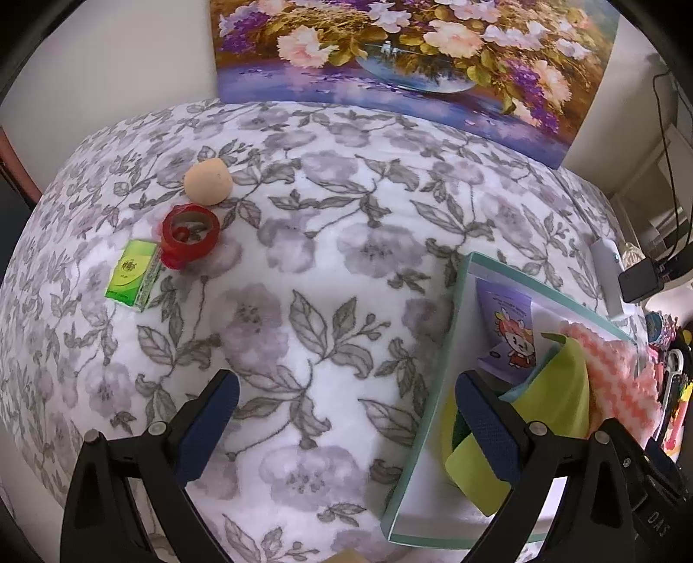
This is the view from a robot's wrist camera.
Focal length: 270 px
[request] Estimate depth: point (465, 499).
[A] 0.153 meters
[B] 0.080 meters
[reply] [A] 0.153 meters
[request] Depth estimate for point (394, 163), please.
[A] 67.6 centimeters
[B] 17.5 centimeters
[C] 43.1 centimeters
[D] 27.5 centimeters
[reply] [D] 27.5 centimeters
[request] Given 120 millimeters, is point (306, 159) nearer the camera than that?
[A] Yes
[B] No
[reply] [B] No
